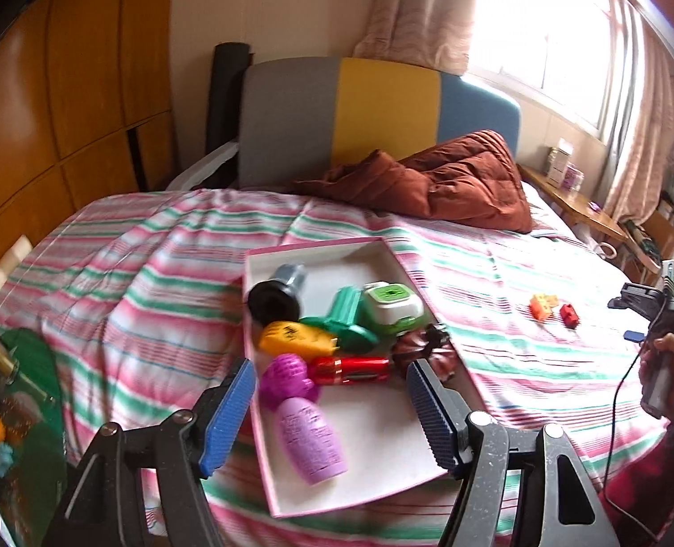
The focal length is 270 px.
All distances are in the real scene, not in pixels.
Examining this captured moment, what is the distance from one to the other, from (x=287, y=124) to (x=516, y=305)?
2.993 feet

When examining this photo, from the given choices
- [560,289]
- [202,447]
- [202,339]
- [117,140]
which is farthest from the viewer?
[117,140]

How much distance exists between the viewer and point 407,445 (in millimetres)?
187

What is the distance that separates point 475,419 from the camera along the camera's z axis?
2.65 inches

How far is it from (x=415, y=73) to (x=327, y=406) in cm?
104.8

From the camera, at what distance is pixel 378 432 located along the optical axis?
196 millimetres

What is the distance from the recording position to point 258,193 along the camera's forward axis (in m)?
0.522

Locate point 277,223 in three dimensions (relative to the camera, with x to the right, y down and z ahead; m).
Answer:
(-0.096, -0.082, 0.432)

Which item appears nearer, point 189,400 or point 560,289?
point 189,400

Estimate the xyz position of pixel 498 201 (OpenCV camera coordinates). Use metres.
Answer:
(0.349, -0.160, 0.505)

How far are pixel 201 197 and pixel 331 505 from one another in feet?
1.794

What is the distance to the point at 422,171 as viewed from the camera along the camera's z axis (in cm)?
64.6

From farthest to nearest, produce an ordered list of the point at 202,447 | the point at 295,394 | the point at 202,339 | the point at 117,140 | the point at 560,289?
the point at 117,140 → the point at 560,289 → the point at 202,339 → the point at 295,394 → the point at 202,447

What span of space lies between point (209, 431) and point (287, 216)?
0.414 metres

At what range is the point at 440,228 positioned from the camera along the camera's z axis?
1.533 feet

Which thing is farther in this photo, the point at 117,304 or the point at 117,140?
the point at 117,140

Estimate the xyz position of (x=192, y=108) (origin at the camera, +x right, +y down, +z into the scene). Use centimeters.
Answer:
(-70.2, -83.2, 103.6)

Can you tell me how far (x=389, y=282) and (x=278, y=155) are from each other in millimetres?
804

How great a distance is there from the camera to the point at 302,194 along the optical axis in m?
0.533

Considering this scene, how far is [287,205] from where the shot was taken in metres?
0.477

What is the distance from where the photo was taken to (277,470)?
0.542 ft

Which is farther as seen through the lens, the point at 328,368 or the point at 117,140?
the point at 117,140

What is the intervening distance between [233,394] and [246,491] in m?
0.139
